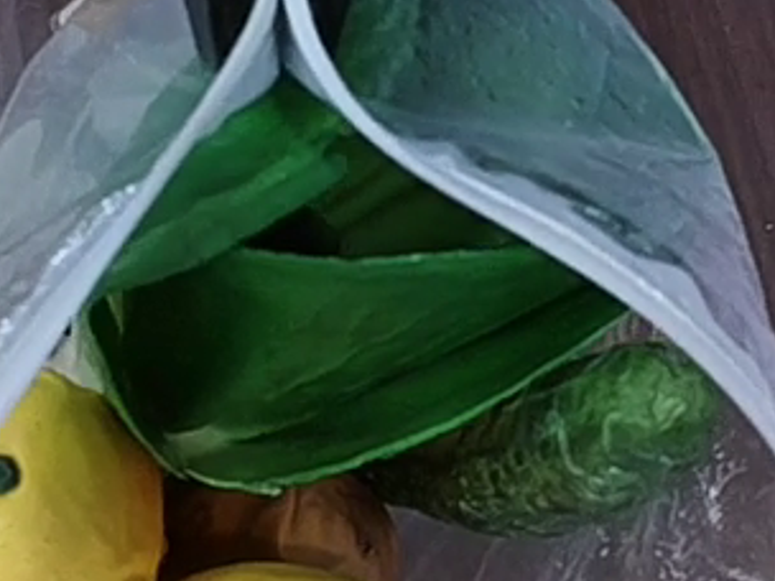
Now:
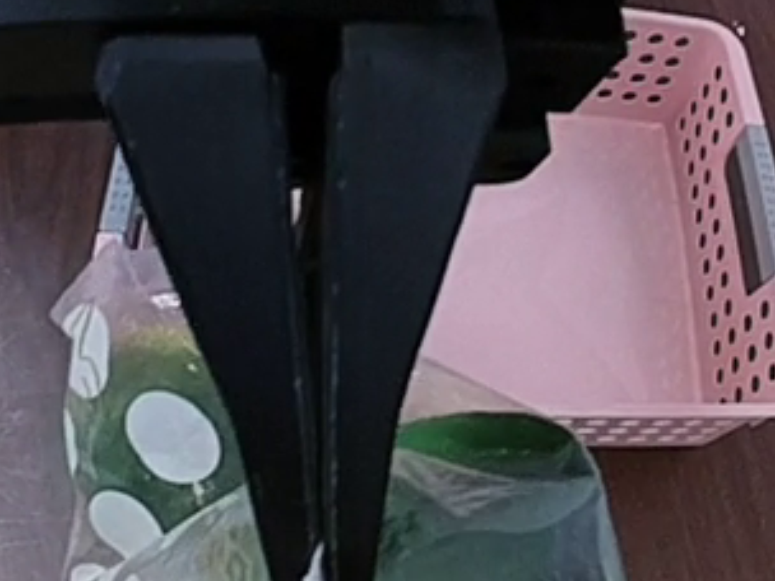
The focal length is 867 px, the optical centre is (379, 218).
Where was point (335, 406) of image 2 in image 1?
moved
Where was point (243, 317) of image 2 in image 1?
moved
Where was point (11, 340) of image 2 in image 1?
out of view
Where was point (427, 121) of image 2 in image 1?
moved
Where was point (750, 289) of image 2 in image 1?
out of view
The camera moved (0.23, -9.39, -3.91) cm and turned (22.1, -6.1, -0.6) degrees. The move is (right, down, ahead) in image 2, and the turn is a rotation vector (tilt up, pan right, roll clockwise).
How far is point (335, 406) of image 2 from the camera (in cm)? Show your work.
Match in image 1: it moved, so can't triangulate
Depth ≈ 9.9 cm
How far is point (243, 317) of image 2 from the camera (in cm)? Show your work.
Match in image 1: it moved, so can't triangulate
Depth ≈ 9.6 cm
